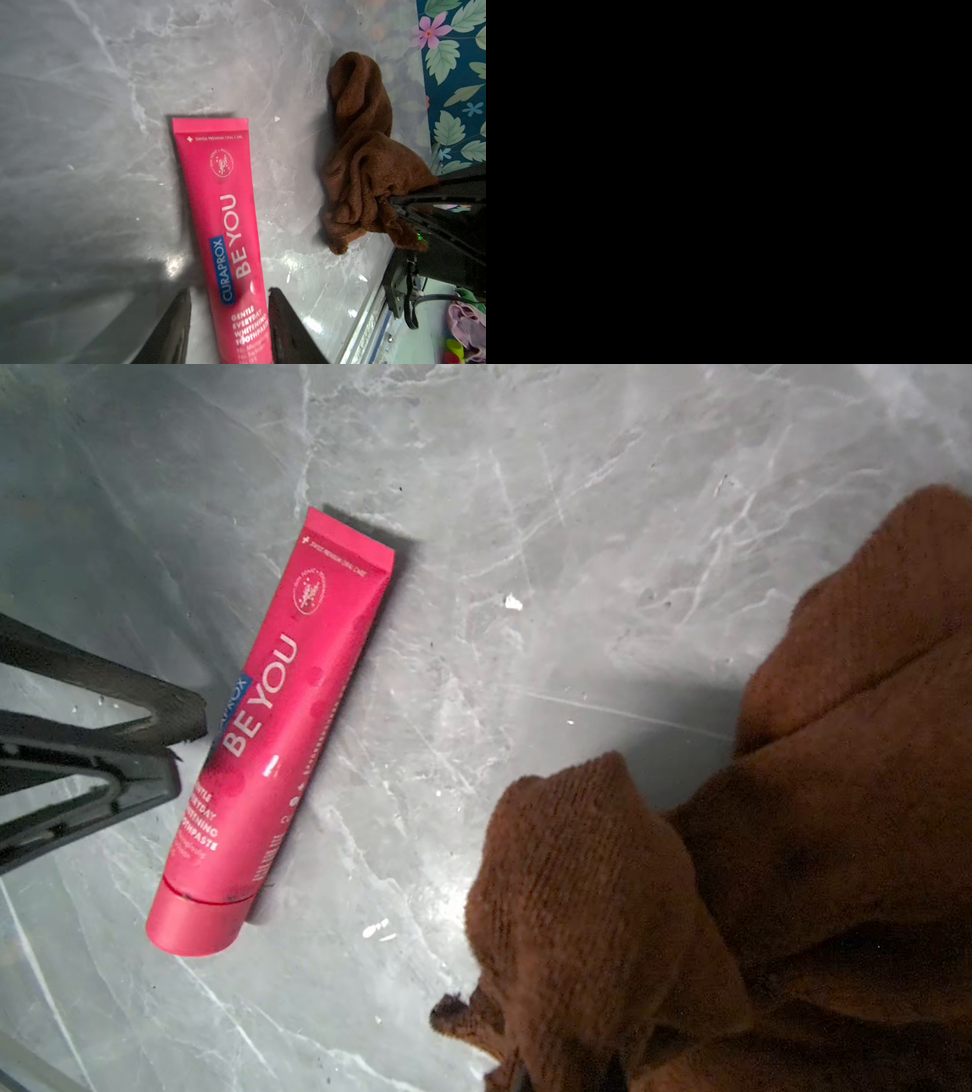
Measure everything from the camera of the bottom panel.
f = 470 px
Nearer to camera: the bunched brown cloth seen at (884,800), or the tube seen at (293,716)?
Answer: bunched brown cloth
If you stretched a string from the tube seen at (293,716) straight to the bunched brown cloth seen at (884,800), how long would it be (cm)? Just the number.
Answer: 16.3
